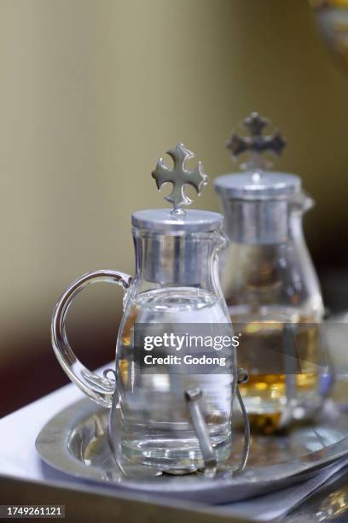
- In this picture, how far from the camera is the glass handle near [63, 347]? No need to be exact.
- 597 mm
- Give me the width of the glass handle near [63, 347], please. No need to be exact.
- 39 mm
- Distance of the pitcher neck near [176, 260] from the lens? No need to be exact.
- 570 mm
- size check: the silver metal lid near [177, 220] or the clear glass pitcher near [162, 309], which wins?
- the clear glass pitcher
